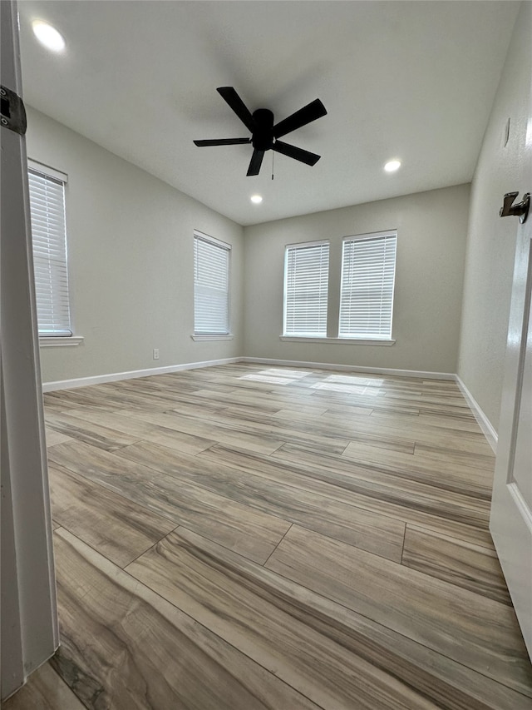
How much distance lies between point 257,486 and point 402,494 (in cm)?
55

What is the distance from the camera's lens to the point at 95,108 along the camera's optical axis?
2250 millimetres

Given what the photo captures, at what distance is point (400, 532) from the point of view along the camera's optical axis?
2.72 ft

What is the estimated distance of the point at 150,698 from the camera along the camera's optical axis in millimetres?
444

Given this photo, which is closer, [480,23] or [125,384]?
[480,23]

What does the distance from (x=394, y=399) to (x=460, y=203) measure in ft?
9.13

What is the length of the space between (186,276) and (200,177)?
1212 mm

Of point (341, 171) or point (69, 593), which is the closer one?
point (69, 593)

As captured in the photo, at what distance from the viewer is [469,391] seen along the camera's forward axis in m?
2.40

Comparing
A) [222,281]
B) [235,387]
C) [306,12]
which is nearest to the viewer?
[306,12]

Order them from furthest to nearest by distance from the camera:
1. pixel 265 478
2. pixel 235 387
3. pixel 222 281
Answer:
pixel 222 281 → pixel 235 387 → pixel 265 478

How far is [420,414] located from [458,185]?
3.15m

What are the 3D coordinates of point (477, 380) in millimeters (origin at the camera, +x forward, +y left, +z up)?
(2068, -1623, -198)

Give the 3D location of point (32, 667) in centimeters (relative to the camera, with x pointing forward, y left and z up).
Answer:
(47, 41, -55)

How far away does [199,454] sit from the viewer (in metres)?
1.32

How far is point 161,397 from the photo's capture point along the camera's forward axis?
239 cm

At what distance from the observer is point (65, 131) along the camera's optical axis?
8.08 feet

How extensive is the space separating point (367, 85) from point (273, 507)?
2.85 m

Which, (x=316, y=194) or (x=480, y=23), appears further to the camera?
(x=316, y=194)

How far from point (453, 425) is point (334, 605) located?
1.60 meters

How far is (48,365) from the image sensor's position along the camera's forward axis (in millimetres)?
2469

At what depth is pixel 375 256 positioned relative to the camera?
392 centimetres

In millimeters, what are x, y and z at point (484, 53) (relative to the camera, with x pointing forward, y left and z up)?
(1781, -1442, 1988)
